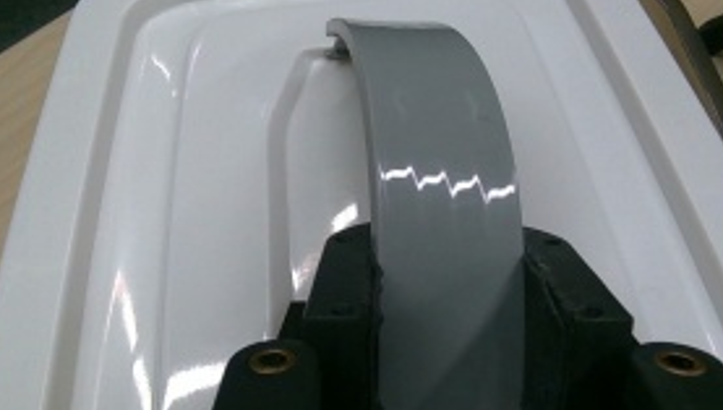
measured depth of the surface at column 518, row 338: 9.3 cm
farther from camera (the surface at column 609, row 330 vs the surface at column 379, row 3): the surface at column 379, row 3
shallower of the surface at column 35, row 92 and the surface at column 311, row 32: the surface at column 311, row 32
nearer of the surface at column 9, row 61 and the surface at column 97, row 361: the surface at column 97, row 361
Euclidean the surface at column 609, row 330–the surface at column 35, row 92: 41.5 cm
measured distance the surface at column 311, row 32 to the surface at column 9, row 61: 28.1 cm
